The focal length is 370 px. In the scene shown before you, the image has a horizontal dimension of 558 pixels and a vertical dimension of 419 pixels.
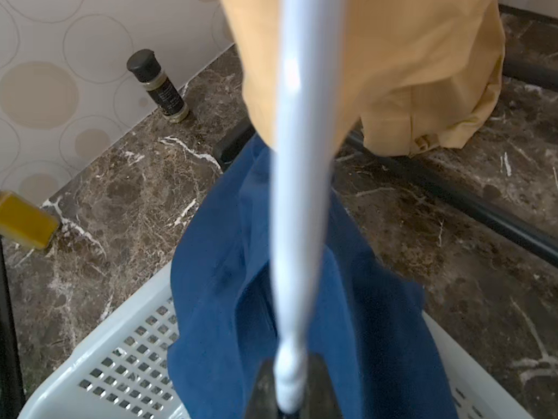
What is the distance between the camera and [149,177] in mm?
530

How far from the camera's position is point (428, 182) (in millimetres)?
342

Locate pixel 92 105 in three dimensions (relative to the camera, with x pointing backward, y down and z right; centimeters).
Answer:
(-62.0, -16.7, -31.7)

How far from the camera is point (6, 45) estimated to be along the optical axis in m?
0.509

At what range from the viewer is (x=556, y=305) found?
285 mm

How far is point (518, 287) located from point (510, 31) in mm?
305

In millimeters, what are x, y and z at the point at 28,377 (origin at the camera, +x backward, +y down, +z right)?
(-440, 171, -278)

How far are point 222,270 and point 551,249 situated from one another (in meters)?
0.246

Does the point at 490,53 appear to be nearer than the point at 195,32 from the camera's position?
Yes

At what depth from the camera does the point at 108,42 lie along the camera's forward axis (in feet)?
1.900

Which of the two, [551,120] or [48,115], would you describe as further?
[48,115]

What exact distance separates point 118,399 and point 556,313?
35.1 cm

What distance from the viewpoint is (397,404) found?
0.180 m

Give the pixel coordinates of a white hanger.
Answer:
[305, 97]

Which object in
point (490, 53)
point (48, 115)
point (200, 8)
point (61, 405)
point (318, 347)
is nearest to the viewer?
point (318, 347)

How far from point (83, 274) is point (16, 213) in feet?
0.389

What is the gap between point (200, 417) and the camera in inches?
9.46

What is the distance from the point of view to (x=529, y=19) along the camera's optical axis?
42.3 centimetres
